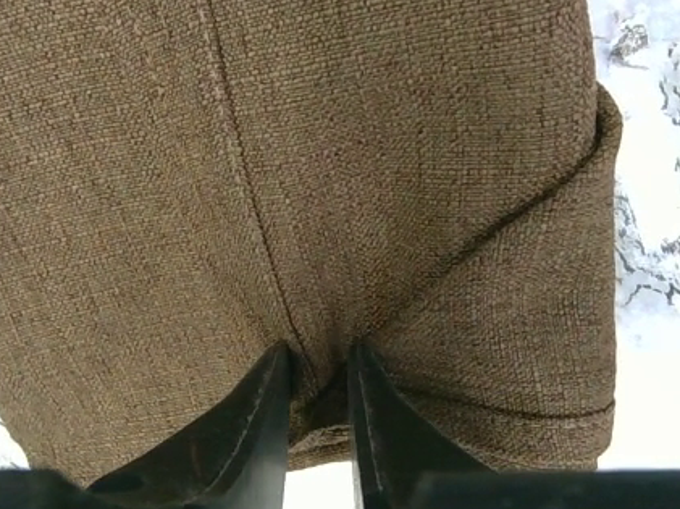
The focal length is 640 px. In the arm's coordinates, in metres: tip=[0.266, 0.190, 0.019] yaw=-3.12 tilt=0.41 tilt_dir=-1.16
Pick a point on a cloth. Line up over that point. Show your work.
Cloth: pixel (159, 133)
Going straight down, the gripper lands at: (319, 361)
Error right in the image ≈ -0.032 m
Error up in the image ≈ 0.054 m
Image right, in the arm's axes = (cos(yaw), sin(yaw)) = (cos(-3.12), sin(-3.12)) = (-1.000, -0.022)
Image up, in the arm's axes = (-sin(yaw), cos(yaw)) = (0.022, -1.000)
Move = error right · image right + error up · image up = -0.032 · (-1.000, -0.022) + 0.054 · (0.022, -1.000) = (0.033, -0.053) m
Goal = tip + move = (0.266, 0.190) + (0.033, -0.053) = (0.299, 0.137) m
Distance to move = √(0.033² + (-0.053)²) = 0.062 m
Lined up already (within 0.02 m)? 0.062 ≥ 0.02, so no
